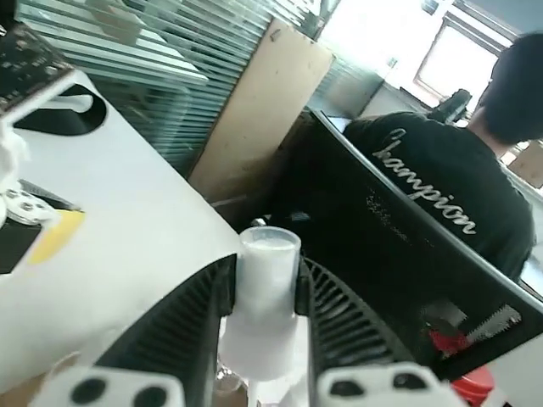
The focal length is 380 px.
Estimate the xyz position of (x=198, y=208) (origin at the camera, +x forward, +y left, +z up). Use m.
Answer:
(0.626, 0.112, -0.018)

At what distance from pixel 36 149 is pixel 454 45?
6.488 ft

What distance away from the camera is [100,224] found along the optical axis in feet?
1.568

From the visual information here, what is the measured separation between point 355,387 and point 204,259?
0.469m

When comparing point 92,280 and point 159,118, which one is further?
point 159,118

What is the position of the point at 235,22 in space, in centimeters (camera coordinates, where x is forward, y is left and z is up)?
(94.8, 7.7, 42.9)

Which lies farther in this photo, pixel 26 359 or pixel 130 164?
pixel 130 164

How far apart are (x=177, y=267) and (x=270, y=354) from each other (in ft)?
1.238

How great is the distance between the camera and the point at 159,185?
61.7 cm

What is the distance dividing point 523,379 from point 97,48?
197.3 centimetres

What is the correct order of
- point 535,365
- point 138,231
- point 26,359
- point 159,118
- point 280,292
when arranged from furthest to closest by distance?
point 535,365 > point 159,118 > point 138,231 > point 26,359 > point 280,292

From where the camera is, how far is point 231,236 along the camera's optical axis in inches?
24.04

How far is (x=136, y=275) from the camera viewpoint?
44.3 cm

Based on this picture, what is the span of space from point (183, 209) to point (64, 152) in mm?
186

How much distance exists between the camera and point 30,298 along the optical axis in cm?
35.6

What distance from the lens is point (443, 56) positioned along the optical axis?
1939 millimetres

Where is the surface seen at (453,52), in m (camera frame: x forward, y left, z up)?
(1.913, -0.922, 0.718)

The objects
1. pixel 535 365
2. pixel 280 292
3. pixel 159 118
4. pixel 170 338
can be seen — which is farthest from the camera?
pixel 535 365

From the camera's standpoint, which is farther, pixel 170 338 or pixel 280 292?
pixel 280 292

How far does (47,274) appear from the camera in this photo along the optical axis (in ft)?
1.264

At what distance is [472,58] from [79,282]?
204.0 cm

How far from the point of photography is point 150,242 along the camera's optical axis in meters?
0.501

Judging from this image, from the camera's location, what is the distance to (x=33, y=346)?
32.4 centimetres
